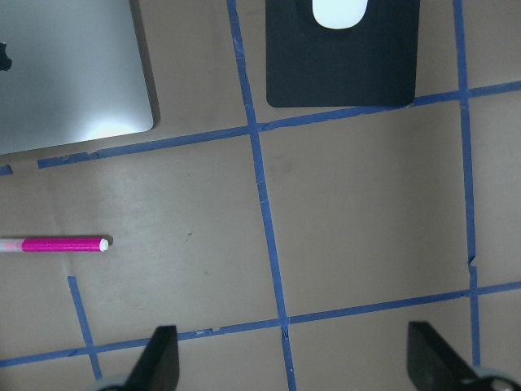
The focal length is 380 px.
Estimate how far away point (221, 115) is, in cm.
42.3
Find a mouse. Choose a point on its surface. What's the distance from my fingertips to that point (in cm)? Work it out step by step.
Where the fingertips would meet: at (290, 331), depth ≈ 16.0 cm
Mouse: at (334, 14), depth ≈ 39.1 cm
Forward = object depth − fingertip depth = 39.1 − 16.0 = 23.1 cm
Right of the fingertips ≈ 6.3 cm
Down from the fingertips ≈ -24.5 cm
Straight-line distance = √(forward² + right² + down²) = √(23.1² + 6.3² + (-24.5)²) = 34.3 cm
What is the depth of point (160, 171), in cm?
43.5
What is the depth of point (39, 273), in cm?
45.8
